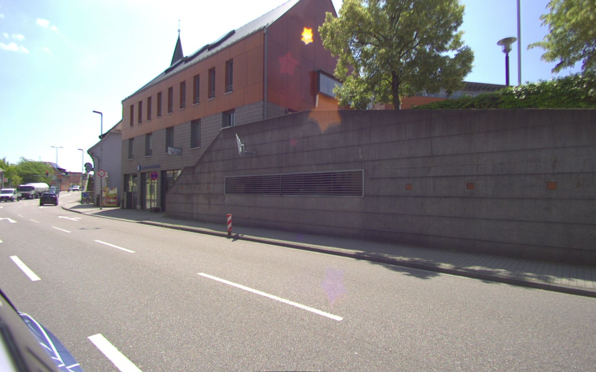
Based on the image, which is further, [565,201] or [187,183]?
[187,183]

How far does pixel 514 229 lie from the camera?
683cm

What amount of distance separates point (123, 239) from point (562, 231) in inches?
451

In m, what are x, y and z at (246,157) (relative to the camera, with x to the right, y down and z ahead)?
(-1.97, -1.13, 13.05)

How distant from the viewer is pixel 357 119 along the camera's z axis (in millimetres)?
9549

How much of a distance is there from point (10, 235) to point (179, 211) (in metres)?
6.99

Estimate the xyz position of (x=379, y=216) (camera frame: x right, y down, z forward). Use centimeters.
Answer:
(250, 88, 896)

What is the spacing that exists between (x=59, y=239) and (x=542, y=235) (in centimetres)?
1296

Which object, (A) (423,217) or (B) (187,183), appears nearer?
(A) (423,217)

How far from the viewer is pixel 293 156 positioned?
442 inches

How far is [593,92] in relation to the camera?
7796 mm

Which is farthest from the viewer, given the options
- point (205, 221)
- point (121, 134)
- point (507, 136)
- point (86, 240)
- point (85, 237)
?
point (121, 134)

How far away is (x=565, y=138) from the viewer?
626cm

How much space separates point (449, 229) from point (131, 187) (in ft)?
86.0

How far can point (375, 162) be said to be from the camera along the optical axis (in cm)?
906

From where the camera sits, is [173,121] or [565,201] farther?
[173,121]

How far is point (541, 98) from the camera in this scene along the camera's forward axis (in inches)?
335

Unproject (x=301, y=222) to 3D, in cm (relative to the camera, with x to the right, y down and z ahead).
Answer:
(29, 127, 1089)

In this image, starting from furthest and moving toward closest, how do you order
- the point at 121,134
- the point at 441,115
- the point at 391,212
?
the point at 121,134, the point at 391,212, the point at 441,115

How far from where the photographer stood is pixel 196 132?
20.5 metres

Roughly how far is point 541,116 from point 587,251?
277 cm

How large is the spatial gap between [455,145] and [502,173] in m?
1.17

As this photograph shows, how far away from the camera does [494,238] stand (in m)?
7.07
